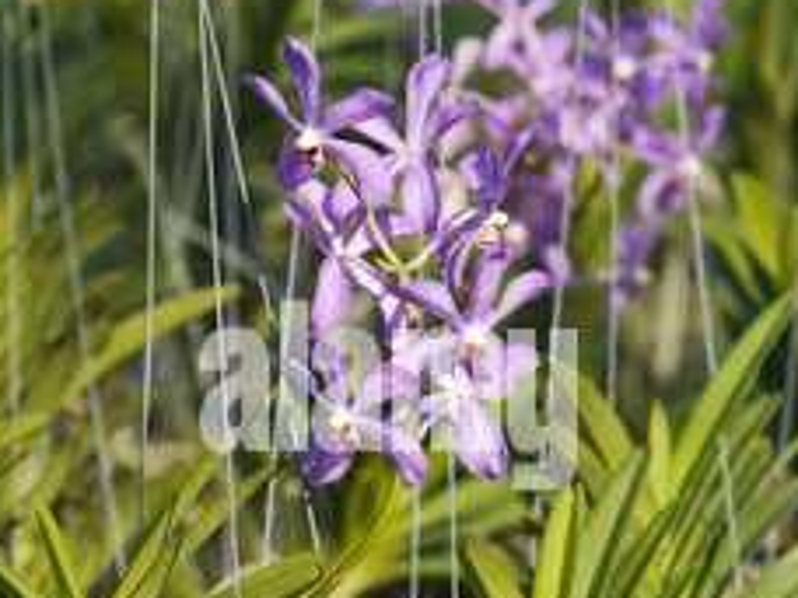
Operator: What is the longest dimension of the purple orchid flower at (421, 141)? Report lengths in centimetres. Roughly is fine. Number only.
Robot: 5
